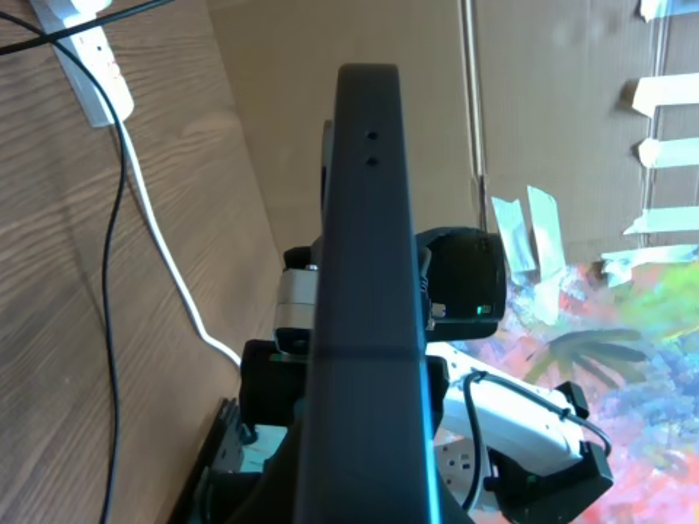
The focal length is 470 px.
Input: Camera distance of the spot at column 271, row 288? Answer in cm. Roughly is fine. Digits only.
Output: 95
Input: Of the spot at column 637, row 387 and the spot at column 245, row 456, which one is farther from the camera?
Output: spot at column 637, row 387
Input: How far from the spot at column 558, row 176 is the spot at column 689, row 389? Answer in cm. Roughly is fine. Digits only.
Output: 66
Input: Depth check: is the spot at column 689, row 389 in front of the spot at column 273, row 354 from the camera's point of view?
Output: no
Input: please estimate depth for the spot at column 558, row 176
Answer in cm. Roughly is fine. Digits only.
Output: 91
